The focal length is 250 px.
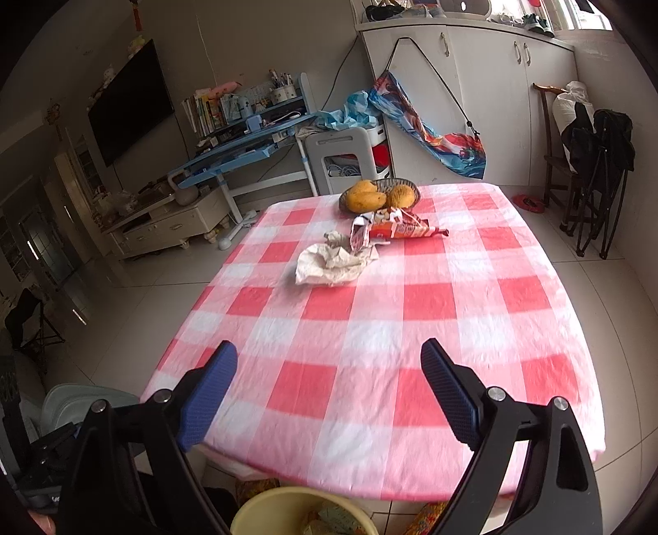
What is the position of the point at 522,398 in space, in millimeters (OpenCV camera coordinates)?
(155, 99, 141)

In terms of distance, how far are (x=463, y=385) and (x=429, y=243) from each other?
283mm

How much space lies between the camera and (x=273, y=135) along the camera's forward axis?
96.4 centimetres

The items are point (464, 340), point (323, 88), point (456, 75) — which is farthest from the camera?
point (323, 88)

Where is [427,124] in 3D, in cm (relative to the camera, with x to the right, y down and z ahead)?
(46.5, -71.7, 97.7)

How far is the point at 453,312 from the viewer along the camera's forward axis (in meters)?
0.232

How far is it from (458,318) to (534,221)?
1.169 m

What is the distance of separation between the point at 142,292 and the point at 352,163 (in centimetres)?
159.5

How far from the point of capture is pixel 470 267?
0.892ft

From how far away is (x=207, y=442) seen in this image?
0.181 metres

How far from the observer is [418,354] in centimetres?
21.0

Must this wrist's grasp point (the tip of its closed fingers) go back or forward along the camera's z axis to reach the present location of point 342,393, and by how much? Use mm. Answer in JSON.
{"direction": "forward", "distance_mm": 72}

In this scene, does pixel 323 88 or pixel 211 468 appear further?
pixel 323 88

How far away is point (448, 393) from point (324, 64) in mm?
1559

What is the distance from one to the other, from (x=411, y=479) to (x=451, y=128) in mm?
1296

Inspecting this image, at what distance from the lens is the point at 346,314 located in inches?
10.72

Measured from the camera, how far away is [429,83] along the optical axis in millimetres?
839

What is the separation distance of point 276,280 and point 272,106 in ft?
4.275

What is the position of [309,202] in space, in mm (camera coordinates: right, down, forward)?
(-41, -158, 525)

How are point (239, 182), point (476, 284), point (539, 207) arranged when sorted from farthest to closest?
point (239, 182) → point (539, 207) → point (476, 284)

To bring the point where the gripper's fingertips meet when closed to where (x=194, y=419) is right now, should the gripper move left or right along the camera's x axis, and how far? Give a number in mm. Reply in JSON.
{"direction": "left", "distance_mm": 46}

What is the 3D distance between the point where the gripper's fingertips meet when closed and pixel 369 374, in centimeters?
10.0

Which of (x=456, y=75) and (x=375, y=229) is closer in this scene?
(x=375, y=229)

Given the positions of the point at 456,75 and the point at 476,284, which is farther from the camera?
the point at 456,75

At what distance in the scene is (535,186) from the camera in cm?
100.2

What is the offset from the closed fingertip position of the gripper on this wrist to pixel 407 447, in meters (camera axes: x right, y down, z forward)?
(0.057, 0.090, 0.020)

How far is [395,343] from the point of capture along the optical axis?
8.94 inches
